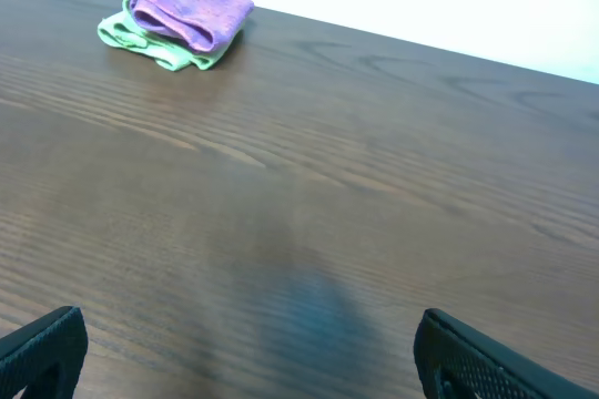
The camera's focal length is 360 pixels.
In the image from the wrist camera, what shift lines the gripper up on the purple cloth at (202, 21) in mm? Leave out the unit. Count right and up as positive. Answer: (-48, 75)
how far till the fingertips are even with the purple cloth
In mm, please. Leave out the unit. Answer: 348
